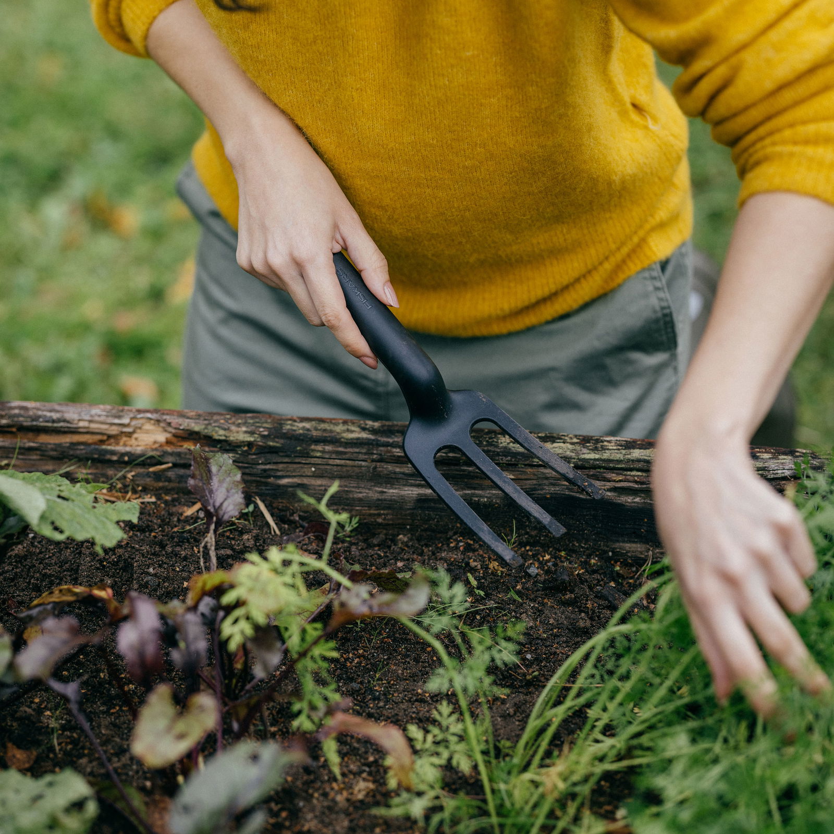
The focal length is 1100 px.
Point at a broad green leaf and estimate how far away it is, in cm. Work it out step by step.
Location: (171, 726)
Edge pixels: (133, 755), (212, 695)
Apparent span = √((212 − 133)² + (755 − 695)²) = 99 px
Physical span ≈ 5.2 cm
Depth = focal length × physical span / apparent span = 1100 × 5.2 / 99 = 57.8 cm
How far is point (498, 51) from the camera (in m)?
0.729
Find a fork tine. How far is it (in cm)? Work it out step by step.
Location: (540, 450)
Edge pixels: (486, 403), (603, 497)
Apparent span = √((603 − 486)² + (497 − 403)²) = 150 px
Physical span ≈ 10.0 cm
Depth = focal length × physical span / apparent span = 1100 × 10.0 / 150 = 73.3 cm
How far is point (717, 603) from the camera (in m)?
0.548
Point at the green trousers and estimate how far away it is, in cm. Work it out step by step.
Location: (511, 369)
Edge pixels: (186, 332), (682, 365)
Apparent span = √((682 − 186)² + (365 − 332)²) = 497 px
Physical span ≈ 43.0 cm
Depth = focal length × physical span / apparent span = 1100 × 43.0 / 497 = 95.2 cm
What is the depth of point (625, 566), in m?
0.764
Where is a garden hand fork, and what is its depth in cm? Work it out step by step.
Location: (448, 417)
Edge pixels: (333, 257), (555, 535)
Apparent span = √((555 − 333)² + (535 − 257)²) = 356 px
Physical span ≈ 23.9 cm
Depth = focal length × physical span / apparent span = 1100 × 23.9 / 356 = 73.8 cm
